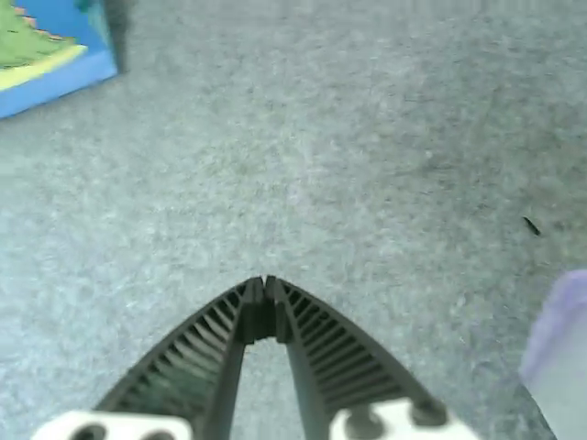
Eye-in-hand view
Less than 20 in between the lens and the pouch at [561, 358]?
Yes
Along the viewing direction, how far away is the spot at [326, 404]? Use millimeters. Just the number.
79
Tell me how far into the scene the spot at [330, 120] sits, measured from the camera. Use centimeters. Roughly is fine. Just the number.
29
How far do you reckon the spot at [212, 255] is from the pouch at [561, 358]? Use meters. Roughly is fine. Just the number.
0.23
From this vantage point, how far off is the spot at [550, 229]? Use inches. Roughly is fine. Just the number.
11
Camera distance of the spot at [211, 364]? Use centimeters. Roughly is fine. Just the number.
9
